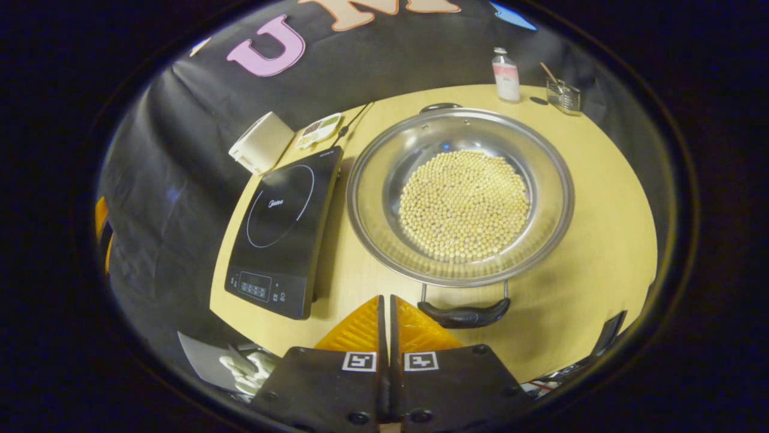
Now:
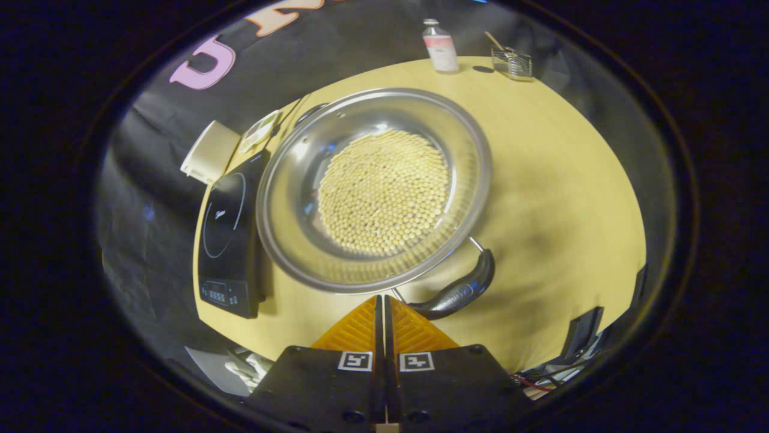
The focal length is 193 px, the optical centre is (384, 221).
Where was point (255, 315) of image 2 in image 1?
[305, 316]
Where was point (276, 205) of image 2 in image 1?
[364, 201]
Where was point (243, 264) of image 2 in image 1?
[305, 260]
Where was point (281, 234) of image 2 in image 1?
[372, 230]
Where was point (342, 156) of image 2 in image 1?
[427, 165]
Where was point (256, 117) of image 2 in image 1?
[314, 117]
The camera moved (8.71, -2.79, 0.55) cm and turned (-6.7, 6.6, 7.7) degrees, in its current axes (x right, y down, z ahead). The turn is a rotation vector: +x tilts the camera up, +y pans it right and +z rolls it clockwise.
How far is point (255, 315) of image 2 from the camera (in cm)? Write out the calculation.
Match in image 1: (305, 316)
Lens distortion: too large to triangulate
Depth ≈ 20.8 cm
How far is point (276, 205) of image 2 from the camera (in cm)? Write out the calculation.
Match in image 1: (364, 201)
Lens distortion: too large to triangulate
Depth ≈ 23.2 cm
